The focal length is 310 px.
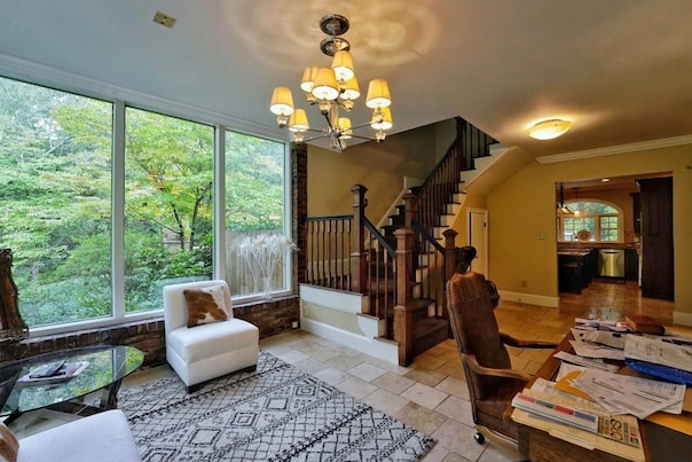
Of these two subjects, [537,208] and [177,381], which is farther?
[537,208]

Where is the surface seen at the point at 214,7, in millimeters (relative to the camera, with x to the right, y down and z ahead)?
(-819, -1394, 1898)

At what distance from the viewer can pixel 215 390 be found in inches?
107

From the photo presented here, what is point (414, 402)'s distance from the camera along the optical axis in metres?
2.52

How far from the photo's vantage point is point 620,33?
2121 millimetres

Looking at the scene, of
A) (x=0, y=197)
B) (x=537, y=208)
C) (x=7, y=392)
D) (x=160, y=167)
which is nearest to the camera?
(x=7, y=392)

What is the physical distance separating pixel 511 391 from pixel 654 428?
0.96 metres

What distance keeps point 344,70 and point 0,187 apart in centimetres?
300

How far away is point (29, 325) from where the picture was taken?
266 cm

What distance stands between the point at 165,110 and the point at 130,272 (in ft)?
5.90

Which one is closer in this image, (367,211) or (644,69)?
(644,69)

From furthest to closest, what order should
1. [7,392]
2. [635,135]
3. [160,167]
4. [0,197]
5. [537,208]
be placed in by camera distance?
[537,208] > [635,135] > [160,167] > [0,197] > [7,392]

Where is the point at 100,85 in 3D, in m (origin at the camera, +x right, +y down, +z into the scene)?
(-2.35, -1.39, 2.91)

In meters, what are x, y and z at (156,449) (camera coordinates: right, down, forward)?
(-1.22, 1.41, 1.97)

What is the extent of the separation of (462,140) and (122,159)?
5.47m

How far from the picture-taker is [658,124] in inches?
154

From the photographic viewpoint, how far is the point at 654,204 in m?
6.18

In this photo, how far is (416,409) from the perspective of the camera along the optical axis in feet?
7.93

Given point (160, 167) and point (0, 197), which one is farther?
point (160, 167)

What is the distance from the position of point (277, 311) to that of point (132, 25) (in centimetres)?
330

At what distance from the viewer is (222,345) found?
2.83m

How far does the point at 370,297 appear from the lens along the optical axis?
3746mm

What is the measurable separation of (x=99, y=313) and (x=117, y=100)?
2.14 metres
